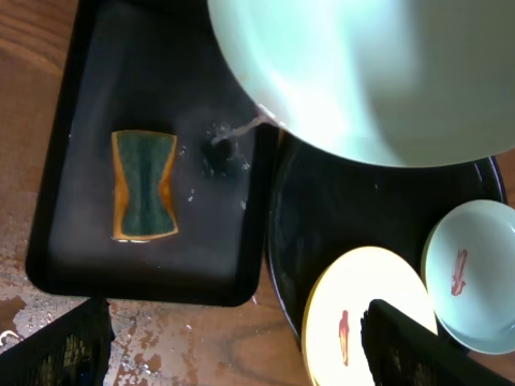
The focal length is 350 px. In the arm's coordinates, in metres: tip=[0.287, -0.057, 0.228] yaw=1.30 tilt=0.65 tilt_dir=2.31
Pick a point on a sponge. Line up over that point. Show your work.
Sponge: at (145, 221)
Spot straight below the gripper: (137, 250)
Gap right in the picture ≈ 0.003 m
Gap up in the picture ≈ 0.026 m
Picture right, in the arm's axes = (cos(yaw), sin(yaw)) = (cos(1.30), sin(1.30)) = (0.267, 0.964)
Picture up, in the arm's axes = (-sin(yaw), cos(yaw)) = (-0.964, 0.267)
Move = gap right * picture right + gap up * picture up = 0.003 * (0.267, 0.964) + 0.026 * (-0.964, 0.267) = (-0.024, 0.010) m
New position = tip + move = (0.287, -0.057) + (-0.024, 0.010) = (0.263, -0.047) m
Distance to move = sqrt((-0.024)^2 + 0.010^2) = 0.026 m
Already lined up (within 0.02 m)? 0.026 >= 0.02, so no
